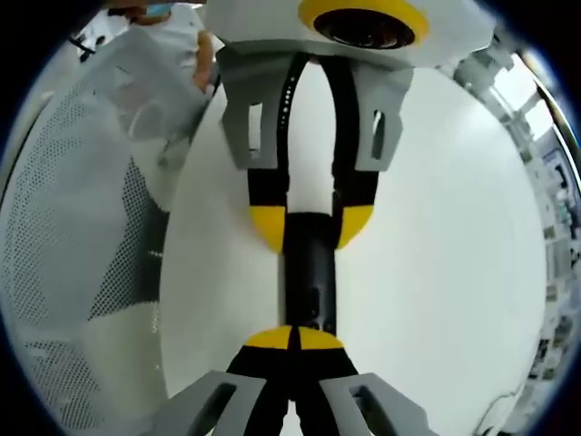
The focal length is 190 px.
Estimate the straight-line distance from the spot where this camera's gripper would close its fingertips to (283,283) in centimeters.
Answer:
2.9

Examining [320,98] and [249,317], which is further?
[320,98]

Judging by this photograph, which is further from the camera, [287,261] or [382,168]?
[287,261]

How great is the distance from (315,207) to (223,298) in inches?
4.11

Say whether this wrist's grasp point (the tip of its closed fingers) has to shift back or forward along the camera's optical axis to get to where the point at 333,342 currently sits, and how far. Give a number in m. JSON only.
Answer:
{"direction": "back", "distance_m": 0.046}

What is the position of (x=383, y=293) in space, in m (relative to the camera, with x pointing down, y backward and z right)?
(0.052, -0.146, 0.078)

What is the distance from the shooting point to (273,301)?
0.138 m

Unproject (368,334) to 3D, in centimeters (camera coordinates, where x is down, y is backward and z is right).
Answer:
(8.5, -13.6, 6.4)

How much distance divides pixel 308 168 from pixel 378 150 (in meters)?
0.085

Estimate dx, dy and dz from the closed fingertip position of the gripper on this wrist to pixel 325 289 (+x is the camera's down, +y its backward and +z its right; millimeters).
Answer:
(-16, -2, 12)

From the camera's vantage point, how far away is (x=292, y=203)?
0.159 meters

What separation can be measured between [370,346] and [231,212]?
6.47 inches

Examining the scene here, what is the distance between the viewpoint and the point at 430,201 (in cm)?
17.4

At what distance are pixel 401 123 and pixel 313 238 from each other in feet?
0.315

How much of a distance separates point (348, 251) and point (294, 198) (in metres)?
0.062

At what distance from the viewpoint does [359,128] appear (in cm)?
8.2

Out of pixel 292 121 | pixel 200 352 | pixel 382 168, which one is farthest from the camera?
pixel 292 121

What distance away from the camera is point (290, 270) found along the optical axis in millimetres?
135

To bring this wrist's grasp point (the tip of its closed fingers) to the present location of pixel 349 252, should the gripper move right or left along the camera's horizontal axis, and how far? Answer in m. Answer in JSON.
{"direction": "right", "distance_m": 0.036}

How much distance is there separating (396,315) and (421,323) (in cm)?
3.7

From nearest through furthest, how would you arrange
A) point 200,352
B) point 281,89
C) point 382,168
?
point 281,89, point 382,168, point 200,352

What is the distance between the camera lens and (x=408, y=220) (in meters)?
0.165

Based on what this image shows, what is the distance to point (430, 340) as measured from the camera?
136 mm

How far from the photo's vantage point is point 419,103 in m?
0.230

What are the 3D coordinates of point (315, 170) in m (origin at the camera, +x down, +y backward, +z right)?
(-0.057, -0.169, 0.021)

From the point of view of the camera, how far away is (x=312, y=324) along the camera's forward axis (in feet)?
0.400

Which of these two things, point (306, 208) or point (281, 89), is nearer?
point (281, 89)
